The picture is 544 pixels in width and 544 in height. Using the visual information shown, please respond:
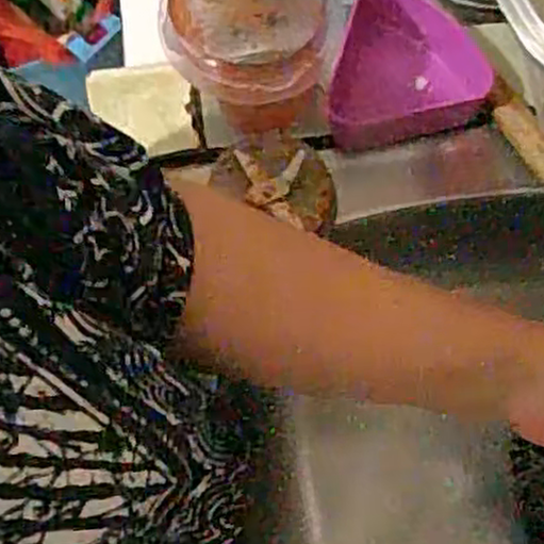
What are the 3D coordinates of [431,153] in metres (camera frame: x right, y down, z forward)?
(0.117, -0.086, 0.551)

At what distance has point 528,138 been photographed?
0.530 meters

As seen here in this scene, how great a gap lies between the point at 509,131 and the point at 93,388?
1.229 feet

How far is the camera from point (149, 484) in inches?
11.33

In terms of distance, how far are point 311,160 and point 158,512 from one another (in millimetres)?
271

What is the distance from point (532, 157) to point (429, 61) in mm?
100

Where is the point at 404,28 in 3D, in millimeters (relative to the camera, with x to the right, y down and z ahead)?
(94, -170, 537)

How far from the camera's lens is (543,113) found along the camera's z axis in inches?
20.70

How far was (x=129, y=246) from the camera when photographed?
1.014ft

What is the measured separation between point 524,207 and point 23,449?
0.409 meters

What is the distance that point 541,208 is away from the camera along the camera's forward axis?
1.767 feet

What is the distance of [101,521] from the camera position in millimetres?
258

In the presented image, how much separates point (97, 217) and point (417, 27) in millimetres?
326

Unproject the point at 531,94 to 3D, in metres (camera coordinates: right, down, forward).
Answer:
(0.184, -0.126, 0.527)

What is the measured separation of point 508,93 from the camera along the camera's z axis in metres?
0.529

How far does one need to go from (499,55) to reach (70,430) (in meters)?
0.404

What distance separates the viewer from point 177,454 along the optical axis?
1.010ft

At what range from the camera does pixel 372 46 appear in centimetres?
54.5
